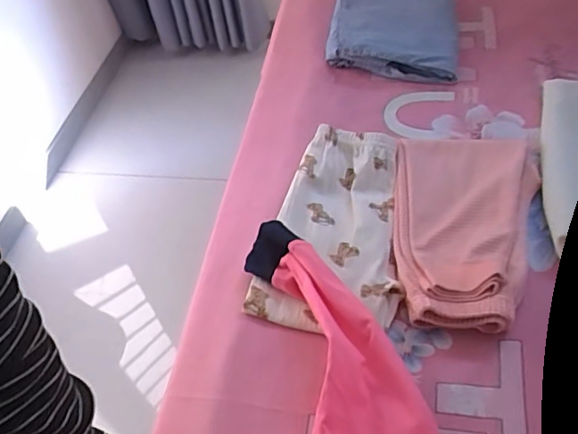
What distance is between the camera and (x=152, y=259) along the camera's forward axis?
1.684 meters

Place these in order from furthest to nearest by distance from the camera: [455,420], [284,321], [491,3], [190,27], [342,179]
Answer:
[190,27] → [491,3] → [342,179] → [284,321] → [455,420]

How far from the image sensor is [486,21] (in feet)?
2.770

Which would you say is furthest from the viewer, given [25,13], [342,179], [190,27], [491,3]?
[190,27]

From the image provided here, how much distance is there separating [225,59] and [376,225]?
3.776ft

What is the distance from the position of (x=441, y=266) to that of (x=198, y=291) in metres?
0.264

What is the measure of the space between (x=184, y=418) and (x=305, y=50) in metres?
0.564

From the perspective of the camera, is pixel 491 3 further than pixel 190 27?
No

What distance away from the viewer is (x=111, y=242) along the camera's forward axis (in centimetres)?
163.9

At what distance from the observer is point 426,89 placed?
2.523ft

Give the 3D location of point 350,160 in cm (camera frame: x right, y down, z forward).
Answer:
(7.6, -7.0, 67.0)

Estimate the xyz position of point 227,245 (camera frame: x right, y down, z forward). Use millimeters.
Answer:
(-71, 33, 631)

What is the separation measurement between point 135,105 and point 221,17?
36.5 cm

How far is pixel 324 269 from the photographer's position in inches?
21.60

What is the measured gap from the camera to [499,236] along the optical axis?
565mm

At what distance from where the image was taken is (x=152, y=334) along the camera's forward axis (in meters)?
2.014

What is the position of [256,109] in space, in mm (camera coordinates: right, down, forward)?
(-45, -150, 753)

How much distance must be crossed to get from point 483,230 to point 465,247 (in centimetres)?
2.9

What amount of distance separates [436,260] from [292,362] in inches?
7.30

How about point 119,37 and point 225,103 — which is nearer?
point 225,103

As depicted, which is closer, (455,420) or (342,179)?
(455,420)

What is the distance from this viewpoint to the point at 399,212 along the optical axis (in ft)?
2.031

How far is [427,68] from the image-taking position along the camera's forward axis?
0.773 meters
